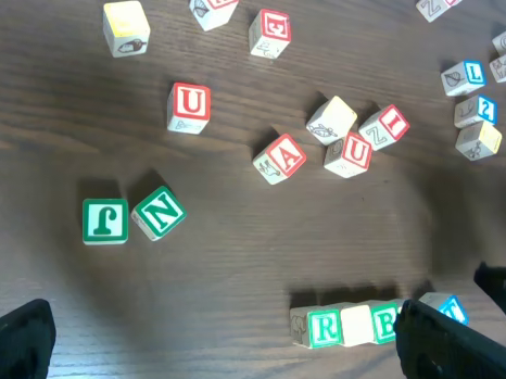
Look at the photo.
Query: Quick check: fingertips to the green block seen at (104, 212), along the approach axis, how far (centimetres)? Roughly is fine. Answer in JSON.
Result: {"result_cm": 15}
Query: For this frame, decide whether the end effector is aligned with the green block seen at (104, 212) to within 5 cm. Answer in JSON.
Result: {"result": false}
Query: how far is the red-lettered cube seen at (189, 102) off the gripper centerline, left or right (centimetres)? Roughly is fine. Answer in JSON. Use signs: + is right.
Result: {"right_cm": -3}
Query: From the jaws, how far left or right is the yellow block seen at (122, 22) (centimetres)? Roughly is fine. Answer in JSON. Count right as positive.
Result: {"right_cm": -8}
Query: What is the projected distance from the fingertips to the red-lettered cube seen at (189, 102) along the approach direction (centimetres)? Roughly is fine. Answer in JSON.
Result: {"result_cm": 22}
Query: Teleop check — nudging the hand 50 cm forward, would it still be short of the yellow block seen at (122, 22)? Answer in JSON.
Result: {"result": false}
